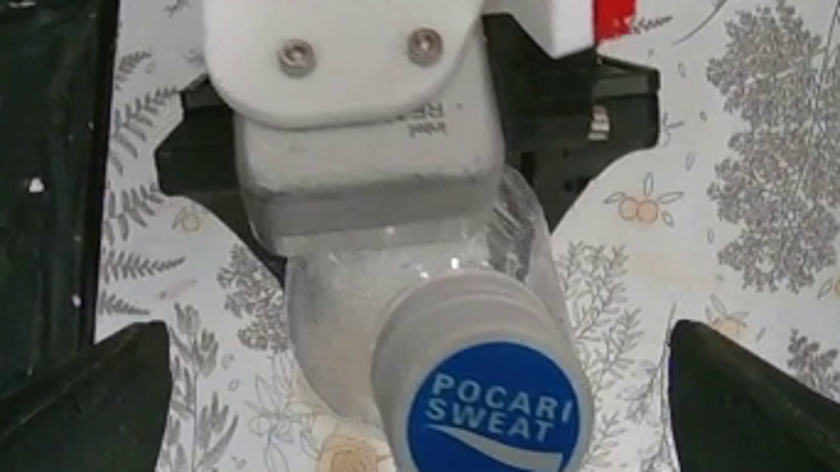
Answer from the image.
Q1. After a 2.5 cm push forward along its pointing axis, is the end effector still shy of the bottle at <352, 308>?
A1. No

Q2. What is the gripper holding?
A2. Nothing that can be seen between its fingers

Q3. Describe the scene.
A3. A clear plastic bottle with a blue and white Pocari Sweat cap sits below a grey and white device with two screws. Dark gripper fingers show at the lower left and right edges. The surface behind is pale, with a pattern of plants and orange fruit or flowers.

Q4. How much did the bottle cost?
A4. Can't tell from the photo

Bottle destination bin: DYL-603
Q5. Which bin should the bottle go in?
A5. The bottle should go in bin DYL-603.

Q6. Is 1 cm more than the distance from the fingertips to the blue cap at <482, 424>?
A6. No

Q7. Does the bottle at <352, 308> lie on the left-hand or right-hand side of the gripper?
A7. Left

